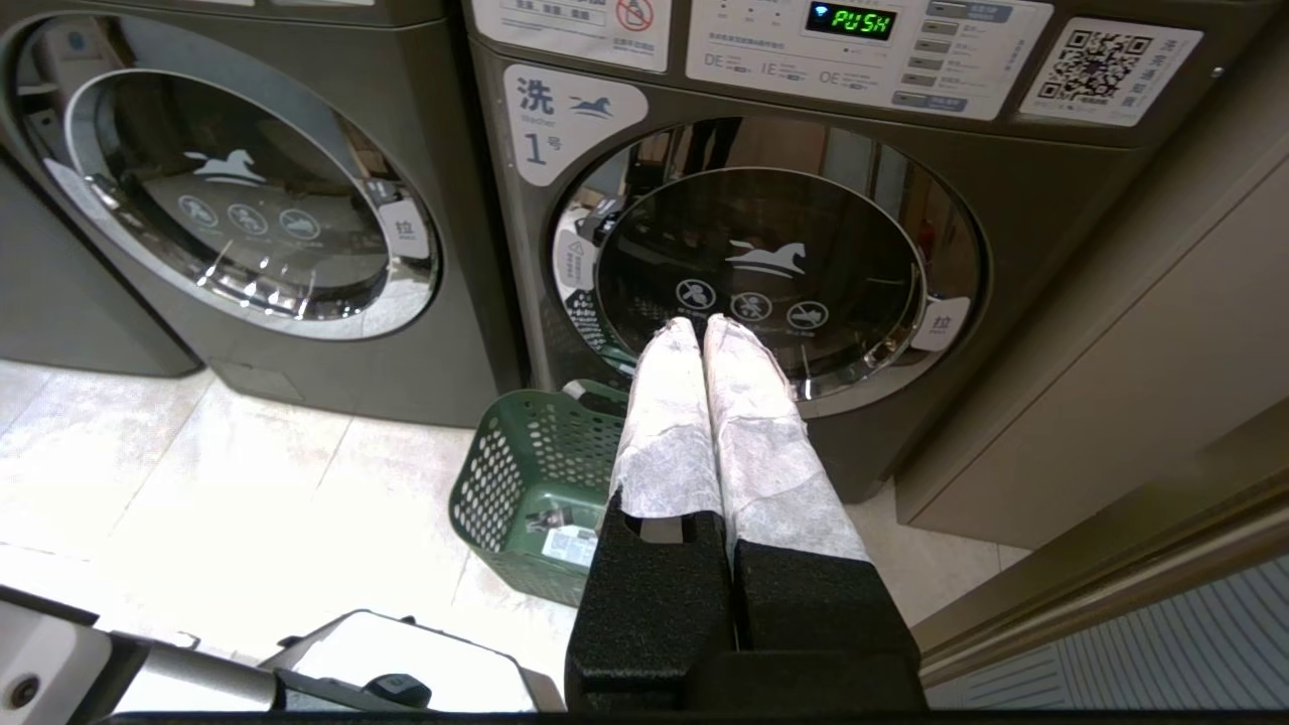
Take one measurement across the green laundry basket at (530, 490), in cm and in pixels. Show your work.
Real span ≈ 32.4 cm
Edges: (505, 583), (558, 391)
Span in the image = √((558 - 505)² + (583 - 391)²) = 199 px
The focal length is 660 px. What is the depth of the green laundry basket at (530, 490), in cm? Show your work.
Distance = focal length × real span / span in the image = 660 × 32.4 / 199 = 107.5 cm
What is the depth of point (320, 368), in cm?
118.2
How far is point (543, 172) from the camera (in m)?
0.720
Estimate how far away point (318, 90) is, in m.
0.700
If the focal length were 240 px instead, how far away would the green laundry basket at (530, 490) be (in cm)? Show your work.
Distance = focal length × real span / span in the image = 240 × 32.4 / 199 = 39.1 cm
